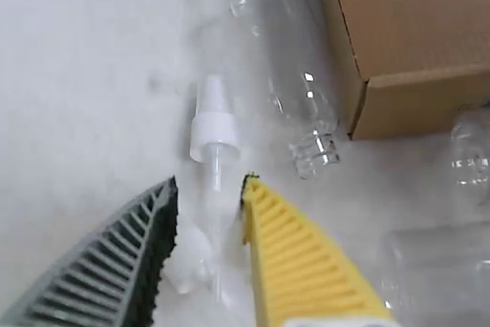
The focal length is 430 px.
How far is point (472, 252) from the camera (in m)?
0.165
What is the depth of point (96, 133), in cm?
23.4
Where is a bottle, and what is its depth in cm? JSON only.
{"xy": [277, 28], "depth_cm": 23.0}
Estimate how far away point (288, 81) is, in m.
0.215
